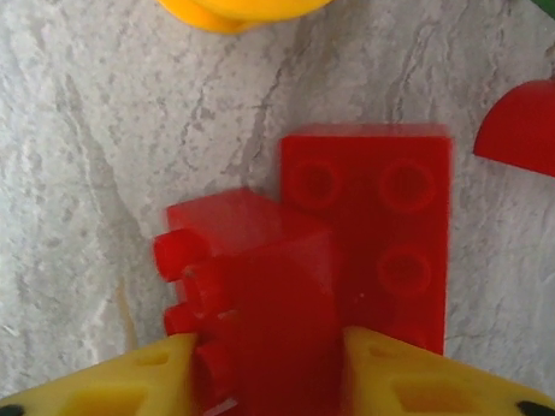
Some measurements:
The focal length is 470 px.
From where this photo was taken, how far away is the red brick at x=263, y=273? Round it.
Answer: about 8 centimetres
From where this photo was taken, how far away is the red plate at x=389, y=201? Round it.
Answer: about 10 centimetres
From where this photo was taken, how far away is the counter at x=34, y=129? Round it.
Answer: about 9 centimetres
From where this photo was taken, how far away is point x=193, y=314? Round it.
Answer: about 8 centimetres
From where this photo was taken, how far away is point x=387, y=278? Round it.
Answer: about 10 centimetres
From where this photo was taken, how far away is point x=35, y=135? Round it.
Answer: about 9 centimetres
